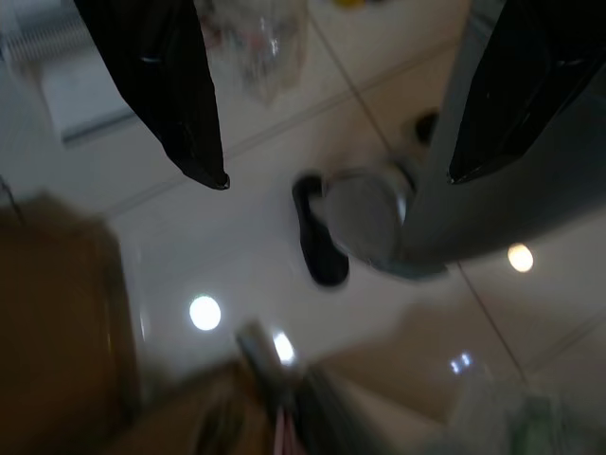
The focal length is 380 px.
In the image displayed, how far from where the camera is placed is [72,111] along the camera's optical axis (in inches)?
22.07

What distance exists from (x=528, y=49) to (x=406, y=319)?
606 millimetres

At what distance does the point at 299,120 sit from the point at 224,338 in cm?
37.5

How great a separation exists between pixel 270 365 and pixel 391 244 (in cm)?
36.7

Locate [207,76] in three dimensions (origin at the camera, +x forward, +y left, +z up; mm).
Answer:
(87, 22, 37)

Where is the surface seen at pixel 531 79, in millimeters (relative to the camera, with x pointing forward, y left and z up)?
(72, -44, 30)

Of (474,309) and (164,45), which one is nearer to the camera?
(164,45)

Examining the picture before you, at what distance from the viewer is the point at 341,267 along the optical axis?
0.616 meters

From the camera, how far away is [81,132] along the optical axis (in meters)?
0.570

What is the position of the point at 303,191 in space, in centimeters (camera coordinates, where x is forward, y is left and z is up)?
(60.5, 0.0, 6.9)

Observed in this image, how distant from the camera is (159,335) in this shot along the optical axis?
0.579m

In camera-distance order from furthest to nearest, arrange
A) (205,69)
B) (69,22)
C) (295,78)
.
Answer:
(295,78) > (69,22) > (205,69)

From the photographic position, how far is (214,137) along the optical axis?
0.098 metres

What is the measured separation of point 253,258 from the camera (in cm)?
60.8

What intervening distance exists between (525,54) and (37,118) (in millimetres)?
675

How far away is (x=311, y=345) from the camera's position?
60.8 centimetres

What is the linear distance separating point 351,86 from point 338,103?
0.040m

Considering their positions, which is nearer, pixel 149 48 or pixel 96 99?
pixel 149 48

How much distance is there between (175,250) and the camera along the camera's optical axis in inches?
23.32

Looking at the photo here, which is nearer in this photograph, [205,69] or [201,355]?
[205,69]

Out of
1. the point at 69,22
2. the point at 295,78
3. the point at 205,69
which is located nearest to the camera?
the point at 205,69

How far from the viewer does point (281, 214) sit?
61.9 centimetres

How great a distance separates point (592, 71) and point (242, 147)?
576 millimetres
